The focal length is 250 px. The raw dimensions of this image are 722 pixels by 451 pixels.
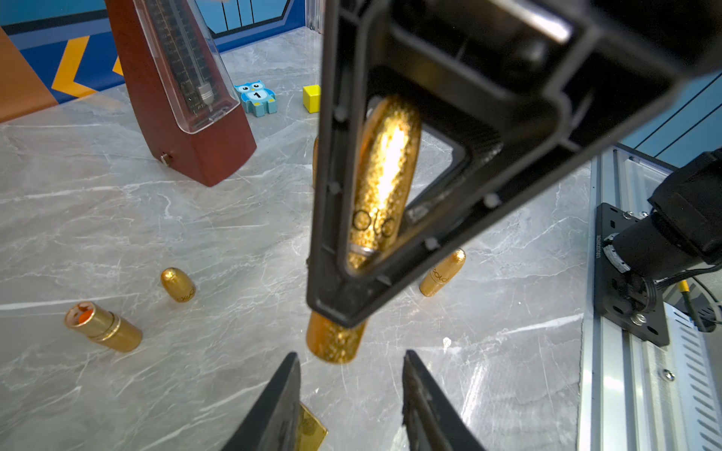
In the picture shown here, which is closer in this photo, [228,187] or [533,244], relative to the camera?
[228,187]

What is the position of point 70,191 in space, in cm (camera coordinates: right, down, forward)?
(-31.6, -3.1, 28.3)

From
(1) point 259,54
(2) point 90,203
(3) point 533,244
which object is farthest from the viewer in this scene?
(1) point 259,54

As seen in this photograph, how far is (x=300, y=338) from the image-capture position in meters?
0.23

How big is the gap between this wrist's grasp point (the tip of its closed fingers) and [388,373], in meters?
0.15

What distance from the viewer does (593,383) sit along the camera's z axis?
246mm

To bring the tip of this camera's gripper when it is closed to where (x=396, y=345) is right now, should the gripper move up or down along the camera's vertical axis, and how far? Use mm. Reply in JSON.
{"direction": "down", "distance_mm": 61}

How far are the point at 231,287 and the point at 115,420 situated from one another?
11.2 centimetres

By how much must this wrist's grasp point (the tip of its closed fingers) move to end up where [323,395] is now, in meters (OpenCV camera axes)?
(-0.025, 0.085, 0.113)

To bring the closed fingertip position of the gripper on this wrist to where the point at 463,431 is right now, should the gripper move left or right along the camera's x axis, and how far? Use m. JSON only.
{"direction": "right", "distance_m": 0.026}

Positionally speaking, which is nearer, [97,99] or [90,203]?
[90,203]

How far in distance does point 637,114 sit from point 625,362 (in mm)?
361

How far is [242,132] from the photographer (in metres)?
0.33

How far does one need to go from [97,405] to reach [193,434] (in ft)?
0.24

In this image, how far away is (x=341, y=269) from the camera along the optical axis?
0.210 feet

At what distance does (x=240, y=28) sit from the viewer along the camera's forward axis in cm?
56.8

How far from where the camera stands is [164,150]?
306mm

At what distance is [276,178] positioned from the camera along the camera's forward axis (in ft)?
1.11

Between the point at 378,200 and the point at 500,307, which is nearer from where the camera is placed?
the point at 378,200

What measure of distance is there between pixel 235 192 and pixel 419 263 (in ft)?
0.99

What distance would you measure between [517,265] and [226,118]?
39.0cm

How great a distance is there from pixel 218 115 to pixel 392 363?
30.6 cm

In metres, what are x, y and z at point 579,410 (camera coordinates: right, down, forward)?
(0.207, 0.162, 0.231)

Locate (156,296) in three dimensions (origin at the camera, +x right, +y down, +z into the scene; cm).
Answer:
(-18.0, 6.6, 23.3)

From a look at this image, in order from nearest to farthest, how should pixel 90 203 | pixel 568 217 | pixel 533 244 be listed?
pixel 90 203
pixel 533 244
pixel 568 217

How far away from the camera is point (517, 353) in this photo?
0.25 m

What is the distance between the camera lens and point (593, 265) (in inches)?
13.09
